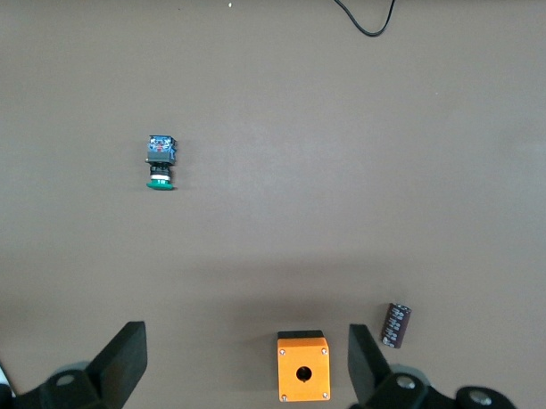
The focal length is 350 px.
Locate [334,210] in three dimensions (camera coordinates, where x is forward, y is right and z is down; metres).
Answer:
(0.542, 0.096, 0.010)

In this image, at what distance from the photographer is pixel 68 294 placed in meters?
0.54

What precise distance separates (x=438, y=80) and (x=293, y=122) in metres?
0.24

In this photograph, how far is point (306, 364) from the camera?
48.4cm

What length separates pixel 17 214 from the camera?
1.778 ft

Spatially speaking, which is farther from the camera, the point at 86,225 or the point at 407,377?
the point at 86,225

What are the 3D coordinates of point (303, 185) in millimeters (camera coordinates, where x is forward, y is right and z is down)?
(542, 48, -29)

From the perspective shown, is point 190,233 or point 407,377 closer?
point 407,377

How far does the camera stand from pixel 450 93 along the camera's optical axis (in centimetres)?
54.0

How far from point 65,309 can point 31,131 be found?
11.33 inches

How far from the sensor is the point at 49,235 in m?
0.54

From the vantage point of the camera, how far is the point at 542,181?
1.775ft

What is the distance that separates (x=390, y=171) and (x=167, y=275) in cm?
38.7

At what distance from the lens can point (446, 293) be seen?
1.781 ft

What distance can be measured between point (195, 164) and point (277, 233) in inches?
6.55

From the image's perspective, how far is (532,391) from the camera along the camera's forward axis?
1.785ft

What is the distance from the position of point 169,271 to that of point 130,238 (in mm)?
81

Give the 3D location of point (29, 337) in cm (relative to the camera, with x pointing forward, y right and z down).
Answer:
(54.4, -38.8, 21.2)

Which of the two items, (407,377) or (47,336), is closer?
(407,377)

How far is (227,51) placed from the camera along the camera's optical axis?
0.54 metres

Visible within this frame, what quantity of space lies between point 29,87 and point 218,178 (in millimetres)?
330
